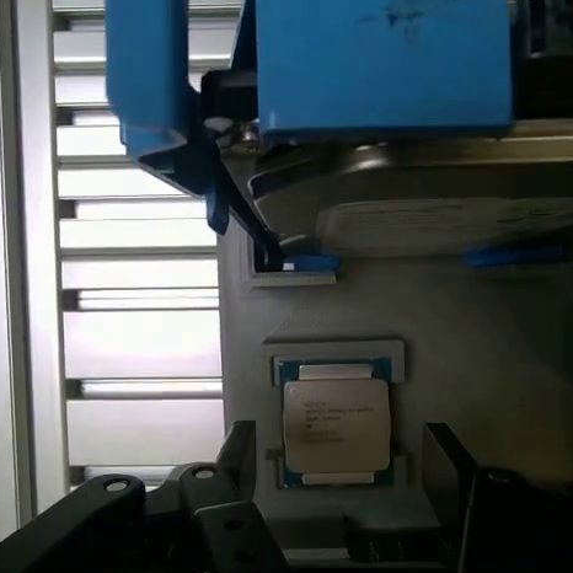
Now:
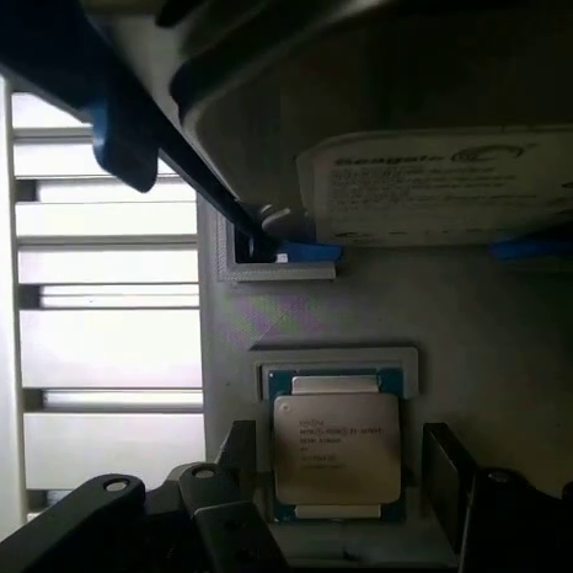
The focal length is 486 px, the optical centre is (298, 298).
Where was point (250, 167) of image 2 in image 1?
[285, 216]
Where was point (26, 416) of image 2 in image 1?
[69, 403]
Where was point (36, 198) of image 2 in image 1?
[75, 215]
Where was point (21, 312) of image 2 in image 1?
[64, 314]
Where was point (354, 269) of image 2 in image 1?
[351, 276]
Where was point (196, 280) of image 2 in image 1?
[216, 285]
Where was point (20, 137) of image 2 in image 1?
[62, 163]
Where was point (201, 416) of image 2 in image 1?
[220, 401]
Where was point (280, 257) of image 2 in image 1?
[289, 266]
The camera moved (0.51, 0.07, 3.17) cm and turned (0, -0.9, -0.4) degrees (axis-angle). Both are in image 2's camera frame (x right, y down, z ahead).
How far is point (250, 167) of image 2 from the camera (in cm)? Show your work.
Match in image 1: (285, 216)
Lens distortion: small
Corrected for the turn = (285, 216) rotated by (0, 0.9, 0.4) degrees = (293, 216)
Disparity in y = 216 - 167 = 49 px
Pixels from centre = 216 - 298 = -82 px
Depth = (focal length · move down - pixels from centre · move ahead) / disparity = (486 · 0.07 - (-82) · 3.17) / 49 = (34.02 - (-259.94)) / 49 = 293.96 / 49 = 6.0 cm
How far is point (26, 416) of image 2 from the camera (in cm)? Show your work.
Match in image 1: (69, 403)
Lens distortion: small
Corrected for the turn = (69, 403) rotated by (0, 0.9, 0.4) degrees = (78, 401)
Disparity in x = 78 - 26 = 52 px
Pixels from centre = 78 - 298 = -220 px
Depth = (focal length · move right - pixels from centre · move ahead) / disparity = (486 · 0.51 - (-220) · 3.17) / 52 = (247.86 - (-697.4)) / 52 = 945.26 / 52 = 18.2 cm
